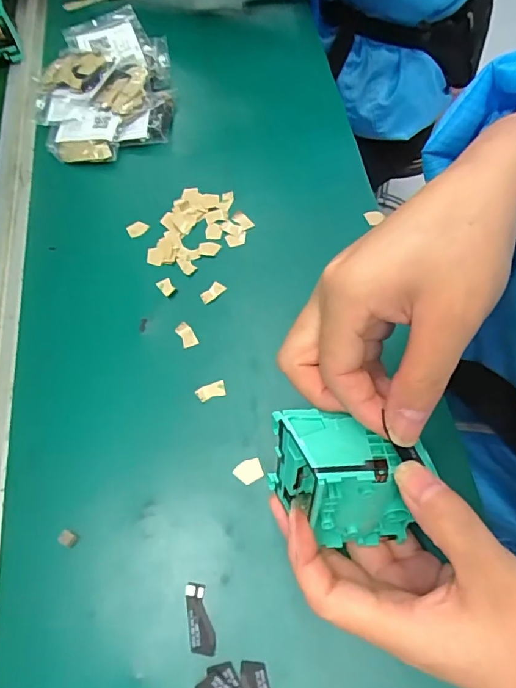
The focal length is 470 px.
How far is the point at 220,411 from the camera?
0.333 m

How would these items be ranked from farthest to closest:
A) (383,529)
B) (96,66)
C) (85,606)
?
(96,66)
(85,606)
(383,529)

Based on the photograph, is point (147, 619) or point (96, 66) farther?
point (96, 66)

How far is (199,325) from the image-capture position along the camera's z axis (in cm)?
36.2

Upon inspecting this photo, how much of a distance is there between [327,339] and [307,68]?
483 millimetres

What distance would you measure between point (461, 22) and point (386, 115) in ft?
0.475

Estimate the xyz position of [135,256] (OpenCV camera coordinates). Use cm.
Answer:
(-10.2, -7.4, 39.7)

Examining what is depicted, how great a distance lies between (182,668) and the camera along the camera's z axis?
10.58 inches

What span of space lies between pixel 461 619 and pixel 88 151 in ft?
1.459

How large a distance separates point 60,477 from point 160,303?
0.467 ft

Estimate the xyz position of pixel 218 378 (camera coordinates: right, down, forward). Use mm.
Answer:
(-29, 25, 344)

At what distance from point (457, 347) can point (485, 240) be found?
1.81 inches

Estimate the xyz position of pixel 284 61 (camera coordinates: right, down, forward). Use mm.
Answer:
(31, -329, 544)

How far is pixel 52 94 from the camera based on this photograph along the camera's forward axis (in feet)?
1.501

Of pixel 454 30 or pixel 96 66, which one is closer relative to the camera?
pixel 96 66

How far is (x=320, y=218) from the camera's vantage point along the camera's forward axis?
0.795 meters

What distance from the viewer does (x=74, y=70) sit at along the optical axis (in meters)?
0.462

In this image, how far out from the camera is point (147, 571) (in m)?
0.293

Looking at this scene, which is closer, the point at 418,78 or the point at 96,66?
the point at 96,66

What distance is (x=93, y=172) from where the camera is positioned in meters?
0.444

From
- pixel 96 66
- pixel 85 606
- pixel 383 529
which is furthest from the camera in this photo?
pixel 96 66

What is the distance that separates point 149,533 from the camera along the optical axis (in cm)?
30.2

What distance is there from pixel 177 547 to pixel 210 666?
6.5 centimetres
